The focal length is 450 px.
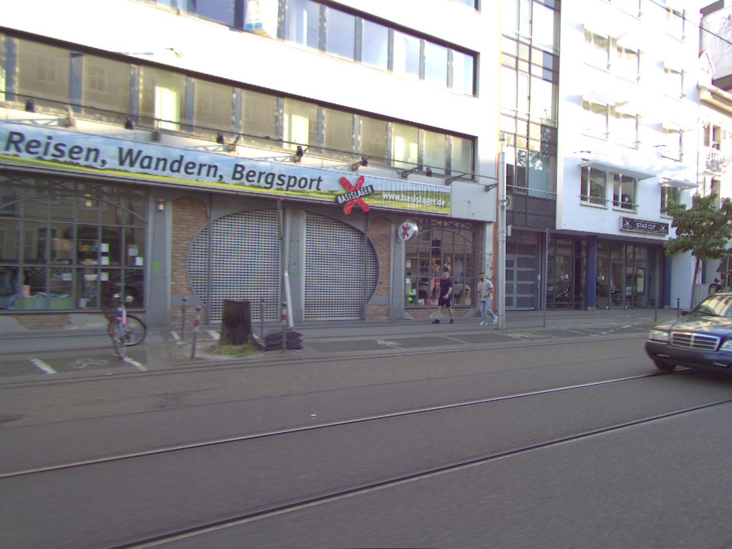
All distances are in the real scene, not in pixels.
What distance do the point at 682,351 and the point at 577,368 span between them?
1.91 meters

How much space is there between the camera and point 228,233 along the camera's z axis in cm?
1351

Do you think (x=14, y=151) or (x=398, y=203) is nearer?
(x=14, y=151)

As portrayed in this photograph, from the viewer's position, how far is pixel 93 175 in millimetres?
11436

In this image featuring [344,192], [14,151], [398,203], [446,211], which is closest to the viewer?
[14,151]

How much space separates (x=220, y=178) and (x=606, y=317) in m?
14.6

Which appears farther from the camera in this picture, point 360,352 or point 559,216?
point 559,216

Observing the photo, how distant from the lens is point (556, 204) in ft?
63.7

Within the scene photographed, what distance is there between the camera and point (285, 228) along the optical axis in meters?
14.1

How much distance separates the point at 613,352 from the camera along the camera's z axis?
9360mm

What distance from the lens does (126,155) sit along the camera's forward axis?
11.7m

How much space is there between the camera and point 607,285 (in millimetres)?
23036

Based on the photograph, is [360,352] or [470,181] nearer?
[360,352]

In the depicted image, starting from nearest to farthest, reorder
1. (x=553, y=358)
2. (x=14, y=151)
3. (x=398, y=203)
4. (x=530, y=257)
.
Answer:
(x=553, y=358) < (x=14, y=151) < (x=398, y=203) < (x=530, y=257)

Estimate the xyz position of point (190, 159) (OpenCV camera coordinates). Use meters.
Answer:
(-4.65, -2.93, 12.30)

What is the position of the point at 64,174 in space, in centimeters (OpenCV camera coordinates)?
(-737, -236, 1153)

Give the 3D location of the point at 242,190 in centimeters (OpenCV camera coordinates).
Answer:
(-347, -228, 1293)

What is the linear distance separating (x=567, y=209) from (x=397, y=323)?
35.3ft

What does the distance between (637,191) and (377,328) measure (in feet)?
56.2

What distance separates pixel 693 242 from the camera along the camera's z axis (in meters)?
16.4

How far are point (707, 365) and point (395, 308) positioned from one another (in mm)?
9667

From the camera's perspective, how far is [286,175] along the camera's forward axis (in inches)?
533

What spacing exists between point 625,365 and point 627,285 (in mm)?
19079
